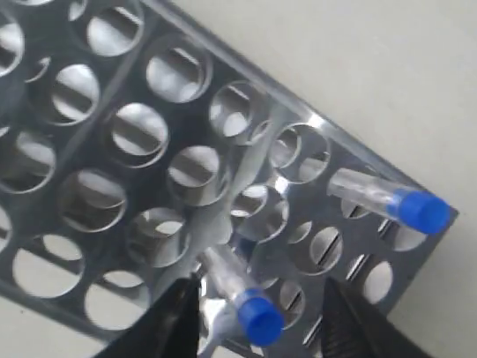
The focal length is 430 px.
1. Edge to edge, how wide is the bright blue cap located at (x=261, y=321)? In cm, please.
1.5 cm
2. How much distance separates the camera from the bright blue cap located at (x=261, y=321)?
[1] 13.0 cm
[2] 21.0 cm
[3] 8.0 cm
1
